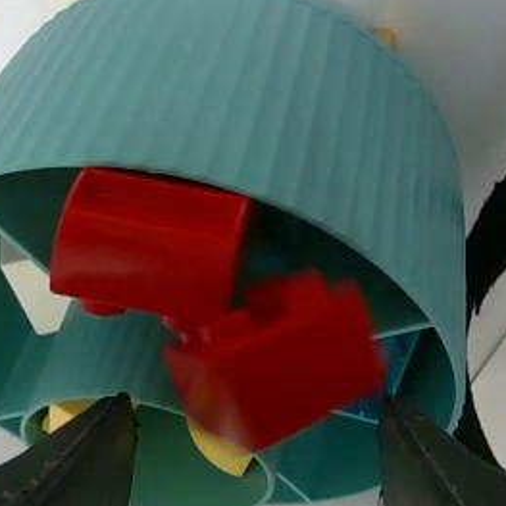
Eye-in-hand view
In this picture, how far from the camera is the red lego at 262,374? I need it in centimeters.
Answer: roughly 14.4 cm
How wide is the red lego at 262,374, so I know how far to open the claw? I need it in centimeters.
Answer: roughly 2.9 cm
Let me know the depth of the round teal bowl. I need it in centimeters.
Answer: roughly 17.1 cm
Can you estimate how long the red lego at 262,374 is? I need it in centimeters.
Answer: roughly 4.2 cm
